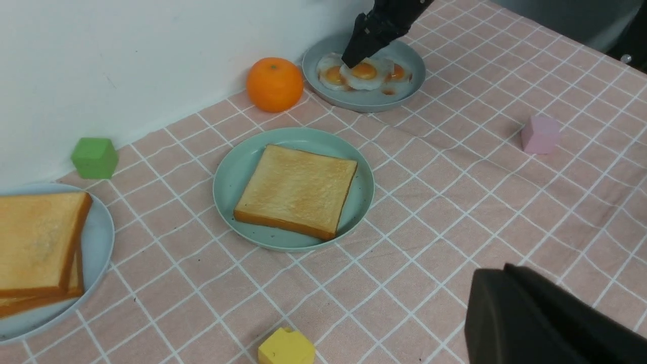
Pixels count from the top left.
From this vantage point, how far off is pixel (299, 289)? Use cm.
Maybe 48.0 cm.
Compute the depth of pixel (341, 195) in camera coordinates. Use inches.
Maybe 21.0 in.
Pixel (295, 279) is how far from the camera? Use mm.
It's about 489 mm away.
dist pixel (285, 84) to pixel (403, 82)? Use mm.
roughly 194 mm
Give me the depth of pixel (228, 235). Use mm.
Around 525 mm.
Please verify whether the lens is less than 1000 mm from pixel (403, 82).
Yes
